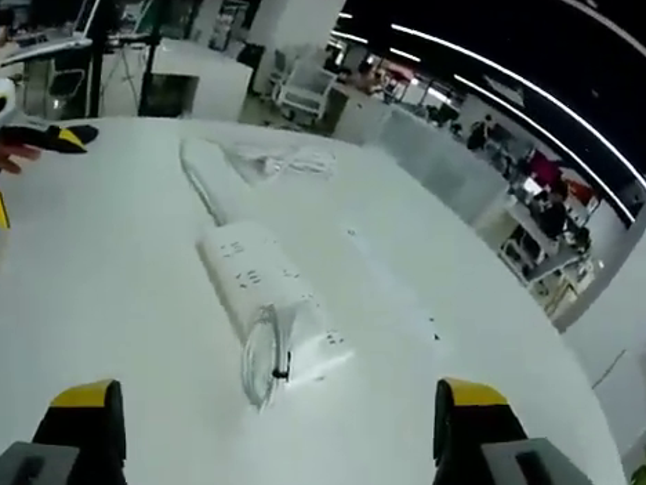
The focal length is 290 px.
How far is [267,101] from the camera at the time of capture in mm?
3691

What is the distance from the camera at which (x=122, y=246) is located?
27.8cm

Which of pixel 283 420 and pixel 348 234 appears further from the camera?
pixel 348 234

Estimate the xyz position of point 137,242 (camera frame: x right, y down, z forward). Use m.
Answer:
(-0.217, -0.003, 0.294)

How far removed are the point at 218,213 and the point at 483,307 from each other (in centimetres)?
52.7

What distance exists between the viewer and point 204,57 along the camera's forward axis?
1.855 metres

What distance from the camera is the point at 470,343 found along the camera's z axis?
414mm

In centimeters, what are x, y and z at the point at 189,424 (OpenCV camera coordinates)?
(-10.0, 14.3, 17.8)

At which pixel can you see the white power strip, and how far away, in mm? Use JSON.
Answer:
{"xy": [249, 275], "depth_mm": 293}

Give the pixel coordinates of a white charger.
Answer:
(312, 344)

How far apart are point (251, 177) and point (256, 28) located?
4618 millimetres

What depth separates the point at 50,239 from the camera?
23.0cm

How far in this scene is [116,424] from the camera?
0.216ft

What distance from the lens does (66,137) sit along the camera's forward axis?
25.8 centimetres

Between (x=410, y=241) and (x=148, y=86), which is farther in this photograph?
(x=148, y=86)

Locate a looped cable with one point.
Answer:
[260,365]

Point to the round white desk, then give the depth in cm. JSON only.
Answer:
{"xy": [86, 289], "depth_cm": 21.7}

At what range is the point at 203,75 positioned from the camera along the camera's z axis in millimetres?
1751

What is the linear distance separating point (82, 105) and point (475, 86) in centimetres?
513.1

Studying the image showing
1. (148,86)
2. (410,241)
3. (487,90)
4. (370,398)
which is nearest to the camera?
(370,398)

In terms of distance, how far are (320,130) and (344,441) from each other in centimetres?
327.0
